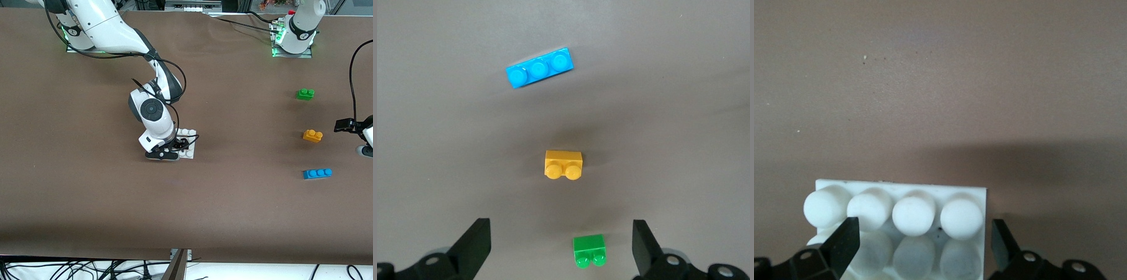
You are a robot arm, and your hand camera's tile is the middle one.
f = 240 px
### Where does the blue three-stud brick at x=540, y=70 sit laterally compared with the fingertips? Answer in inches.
1.7 in to the left

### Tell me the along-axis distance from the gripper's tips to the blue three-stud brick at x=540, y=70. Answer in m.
0.183 m

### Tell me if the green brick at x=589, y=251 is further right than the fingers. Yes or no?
Yes

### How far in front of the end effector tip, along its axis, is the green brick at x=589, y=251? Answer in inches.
11.2 in

